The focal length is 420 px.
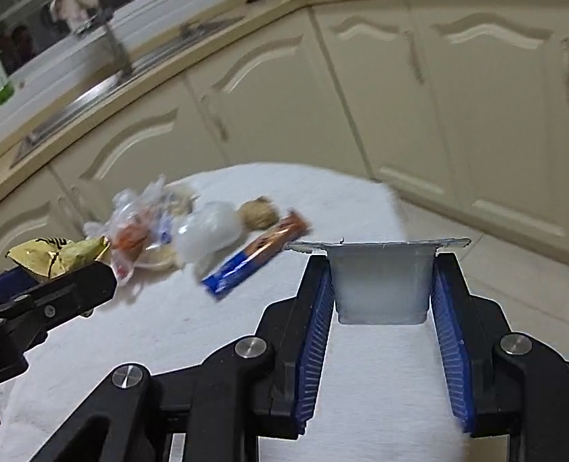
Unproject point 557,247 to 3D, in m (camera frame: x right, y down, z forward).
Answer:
(0.740, 0.071, 0.977)

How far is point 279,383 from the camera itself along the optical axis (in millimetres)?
79

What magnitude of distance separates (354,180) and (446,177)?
87.3 centimetres

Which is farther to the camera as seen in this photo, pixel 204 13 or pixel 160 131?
pixel 204 13

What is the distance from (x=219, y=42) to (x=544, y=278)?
1155mm

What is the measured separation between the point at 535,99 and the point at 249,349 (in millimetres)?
892

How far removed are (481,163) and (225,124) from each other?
0.737 m

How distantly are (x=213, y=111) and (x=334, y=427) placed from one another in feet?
3.458

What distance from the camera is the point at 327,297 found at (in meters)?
0.113

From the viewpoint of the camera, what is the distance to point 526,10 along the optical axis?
607 mm

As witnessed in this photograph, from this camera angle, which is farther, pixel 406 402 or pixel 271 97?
pixel 271 97

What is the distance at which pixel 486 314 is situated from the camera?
0.279 feet

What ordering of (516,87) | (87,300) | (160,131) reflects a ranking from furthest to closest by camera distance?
(160,131), (516,87), (87,300)

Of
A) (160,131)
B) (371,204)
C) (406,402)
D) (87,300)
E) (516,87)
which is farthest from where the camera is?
(160,131)

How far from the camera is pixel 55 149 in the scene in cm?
98.8

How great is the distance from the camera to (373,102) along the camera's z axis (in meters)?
1.244

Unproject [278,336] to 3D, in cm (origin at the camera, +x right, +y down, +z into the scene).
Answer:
(-0.2, 2.4, 9.2)

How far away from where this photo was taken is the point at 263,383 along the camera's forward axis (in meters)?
0.080

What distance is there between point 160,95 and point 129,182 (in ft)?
0.839

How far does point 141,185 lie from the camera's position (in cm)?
114.5

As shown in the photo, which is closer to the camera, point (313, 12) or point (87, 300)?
point (87, 300)

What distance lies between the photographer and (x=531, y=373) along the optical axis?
2.55 inches

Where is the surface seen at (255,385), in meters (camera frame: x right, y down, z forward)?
(-0.007, 0.031, 0.080)
